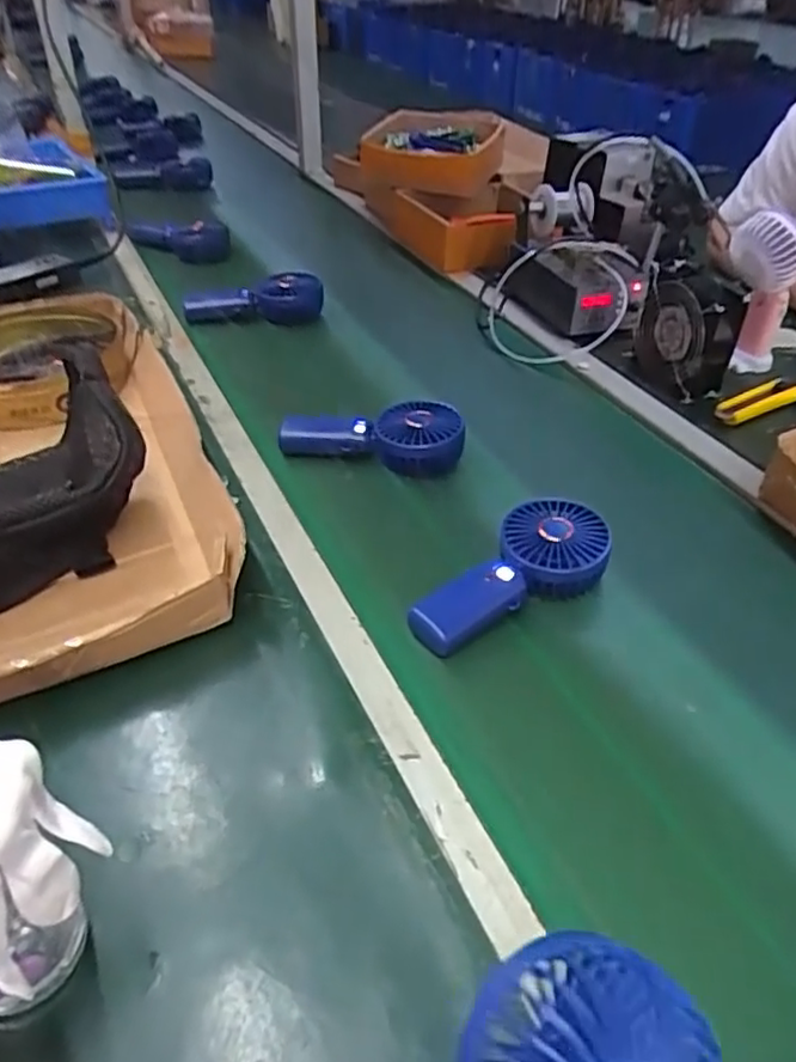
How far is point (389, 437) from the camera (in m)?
0.727
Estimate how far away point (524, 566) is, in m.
0.574
